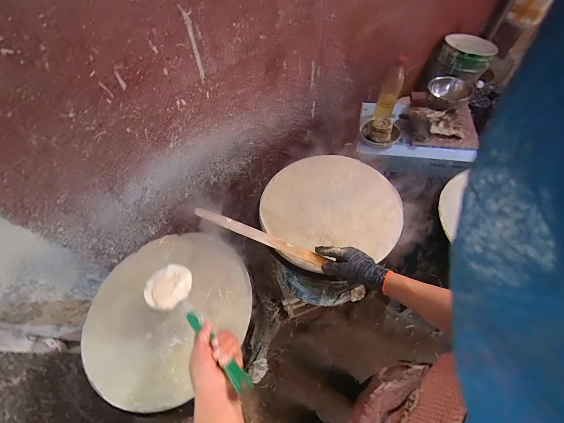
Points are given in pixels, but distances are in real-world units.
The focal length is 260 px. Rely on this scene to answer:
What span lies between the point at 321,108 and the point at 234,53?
2.005 feet

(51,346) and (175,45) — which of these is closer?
(175,45)

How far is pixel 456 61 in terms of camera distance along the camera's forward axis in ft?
5.03

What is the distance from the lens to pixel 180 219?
1068 millimetres

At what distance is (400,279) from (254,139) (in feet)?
2.63

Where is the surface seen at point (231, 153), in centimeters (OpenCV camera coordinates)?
(-20.4, -23.4, 103.9)

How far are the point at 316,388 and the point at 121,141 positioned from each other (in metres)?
1.25

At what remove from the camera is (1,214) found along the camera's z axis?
634mm

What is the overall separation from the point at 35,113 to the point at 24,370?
32.72 inches

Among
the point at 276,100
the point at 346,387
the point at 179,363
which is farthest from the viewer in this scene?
the point at 346,387

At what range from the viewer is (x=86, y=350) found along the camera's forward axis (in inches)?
22.01

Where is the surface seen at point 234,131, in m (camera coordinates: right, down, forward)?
(-0.181, -0.303, 0.978)

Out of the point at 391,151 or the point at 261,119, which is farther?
the point at 261,119

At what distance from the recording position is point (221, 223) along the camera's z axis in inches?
25.61

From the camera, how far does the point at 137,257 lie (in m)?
0.67

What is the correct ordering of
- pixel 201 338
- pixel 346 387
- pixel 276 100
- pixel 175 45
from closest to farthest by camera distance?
pixel 201 338 < pixel 175 45 < pixel 276 100 < pixel 346 387

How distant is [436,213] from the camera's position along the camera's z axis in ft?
2.32

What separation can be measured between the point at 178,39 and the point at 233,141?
0.40 metres

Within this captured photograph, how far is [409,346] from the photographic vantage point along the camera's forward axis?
121.3 centimetres

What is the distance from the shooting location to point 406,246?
0.57m

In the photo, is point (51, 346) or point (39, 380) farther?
point (51, 346)

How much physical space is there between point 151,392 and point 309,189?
58.8 centimetres

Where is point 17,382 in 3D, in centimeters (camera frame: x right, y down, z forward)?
(-82.3, 53.2, 80.5)
